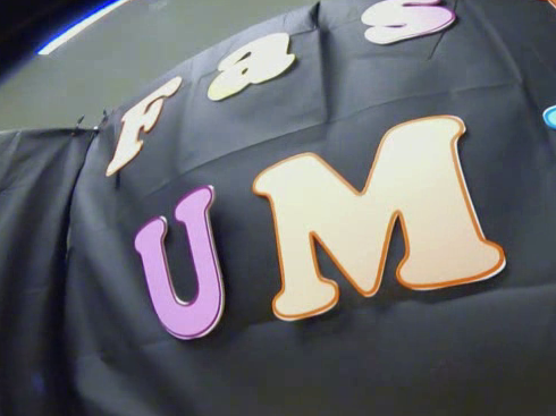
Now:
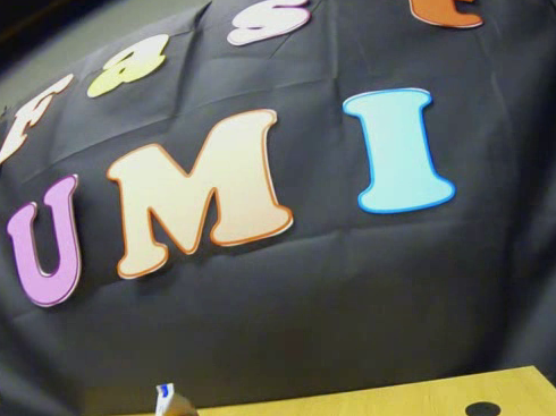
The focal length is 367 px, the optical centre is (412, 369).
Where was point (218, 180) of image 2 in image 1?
[401, 202]
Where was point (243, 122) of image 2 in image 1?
[423, 131]
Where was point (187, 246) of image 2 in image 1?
[365, 286]
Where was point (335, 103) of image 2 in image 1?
[532, 114]
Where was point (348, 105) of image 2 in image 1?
[550, 117]
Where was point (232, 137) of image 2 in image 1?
[411, 148]
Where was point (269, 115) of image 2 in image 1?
[454, 123]
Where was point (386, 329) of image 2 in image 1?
out of view
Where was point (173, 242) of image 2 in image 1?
[345, 278]
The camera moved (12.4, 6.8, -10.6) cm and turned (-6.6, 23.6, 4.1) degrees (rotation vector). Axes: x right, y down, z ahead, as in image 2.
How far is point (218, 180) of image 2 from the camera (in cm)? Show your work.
In image 1: (401, 202)
Lens distortion: too large to triangulate
Estimated depth ≈ 48.7 cm
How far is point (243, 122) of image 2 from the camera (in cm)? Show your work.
In image 1: (423, 131)
Lens distortion: too large to triangulate
Estimated depth ≈ 45.1 cm
